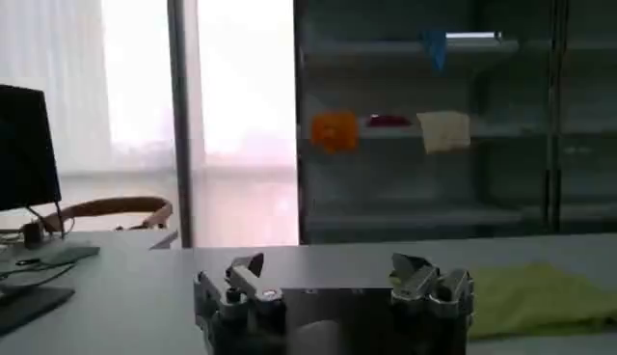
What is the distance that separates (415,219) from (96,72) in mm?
1903

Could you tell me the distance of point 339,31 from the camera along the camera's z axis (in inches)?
64.10

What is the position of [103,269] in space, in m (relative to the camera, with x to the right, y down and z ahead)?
(-0.403, 0.172, 0.617)

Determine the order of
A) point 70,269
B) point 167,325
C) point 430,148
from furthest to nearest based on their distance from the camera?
point 430,148 → point 70,269 → point 167,325

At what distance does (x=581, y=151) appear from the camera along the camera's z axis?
1519 millimetres

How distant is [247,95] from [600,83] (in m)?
1.64

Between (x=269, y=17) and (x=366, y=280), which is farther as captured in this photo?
(x=269, y=17)

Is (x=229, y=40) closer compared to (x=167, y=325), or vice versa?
(x=167, y=325)

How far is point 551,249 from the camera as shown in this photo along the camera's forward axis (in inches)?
26.39

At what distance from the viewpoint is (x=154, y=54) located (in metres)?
1.81

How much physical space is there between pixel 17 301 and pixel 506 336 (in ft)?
2.20

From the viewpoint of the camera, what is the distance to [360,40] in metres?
1.63

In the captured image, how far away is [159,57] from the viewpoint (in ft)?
5.95

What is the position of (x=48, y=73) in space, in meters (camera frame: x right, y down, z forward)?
(-1.498, -0.617, 1.812)

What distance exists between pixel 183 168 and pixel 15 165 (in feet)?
3.35

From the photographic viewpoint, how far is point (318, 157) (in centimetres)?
162.7

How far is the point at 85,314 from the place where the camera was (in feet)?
1.47

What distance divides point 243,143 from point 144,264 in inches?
49.22

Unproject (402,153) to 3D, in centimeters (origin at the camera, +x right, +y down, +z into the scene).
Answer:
(47.7, -14.1, 163.3)

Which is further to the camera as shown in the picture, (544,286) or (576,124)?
(576,124)

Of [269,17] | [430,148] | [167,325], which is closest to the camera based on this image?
[167,325]

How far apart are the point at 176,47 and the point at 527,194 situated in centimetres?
189.8

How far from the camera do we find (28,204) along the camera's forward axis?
85.0cm
